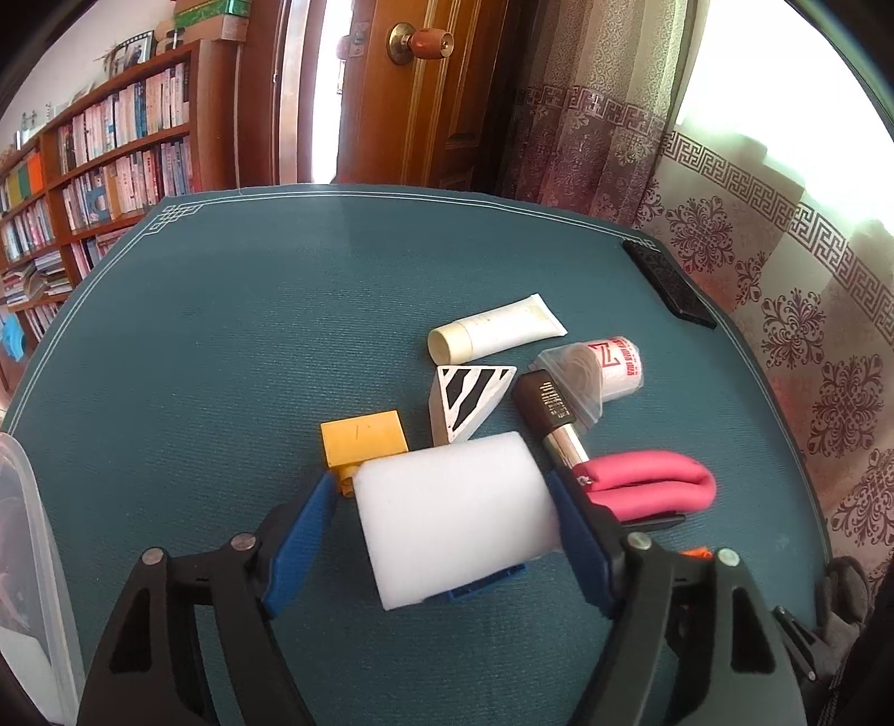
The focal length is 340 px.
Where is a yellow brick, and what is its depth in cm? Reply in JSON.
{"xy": [364, 442], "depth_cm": 12.8}
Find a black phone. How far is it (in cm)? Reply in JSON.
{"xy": [667, 283], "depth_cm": 33.2}
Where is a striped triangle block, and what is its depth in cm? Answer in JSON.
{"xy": [465, 401], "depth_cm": 14.9}
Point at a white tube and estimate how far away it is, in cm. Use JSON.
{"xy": [498, 330], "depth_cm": 19.9}
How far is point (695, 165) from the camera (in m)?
0.34
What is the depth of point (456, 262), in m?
0.28
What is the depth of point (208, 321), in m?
0.20
